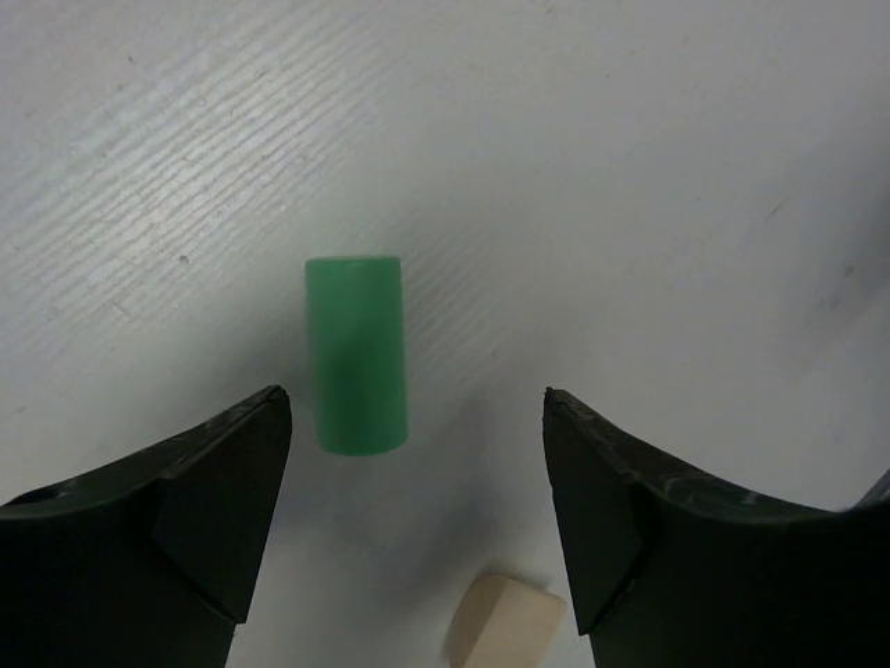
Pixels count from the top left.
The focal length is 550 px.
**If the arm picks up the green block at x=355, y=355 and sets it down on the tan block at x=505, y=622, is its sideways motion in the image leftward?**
no

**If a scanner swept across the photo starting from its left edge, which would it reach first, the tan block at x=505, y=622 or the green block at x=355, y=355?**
the green block

